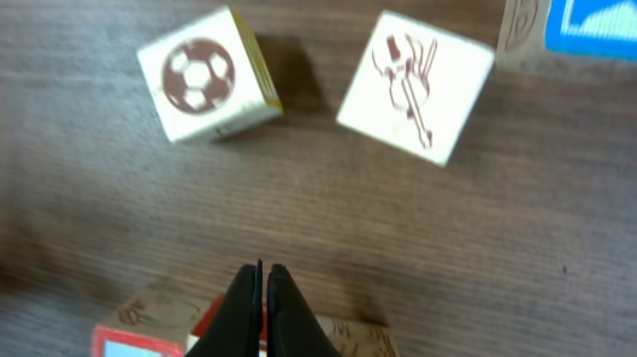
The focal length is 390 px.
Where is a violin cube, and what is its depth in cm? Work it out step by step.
Position in the image: (414, 87)
Edge pixels: (391, 144), (440, 29)
Apparent size = √((440 − 391)² + (144 − 29)²) = 125 px
Physical size ≈ 3.0 cm
Distance from the camera = focal length × physical size ÷ apparent size = 390 × 3.0 ÷ 125 = 9.4 cm
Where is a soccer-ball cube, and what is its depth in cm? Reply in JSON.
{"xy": [205, 73], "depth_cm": 10.7}
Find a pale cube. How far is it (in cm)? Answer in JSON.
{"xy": [358, 338], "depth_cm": 11.9}
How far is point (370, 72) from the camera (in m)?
0.098
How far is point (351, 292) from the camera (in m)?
0.130
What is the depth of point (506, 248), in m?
0.120
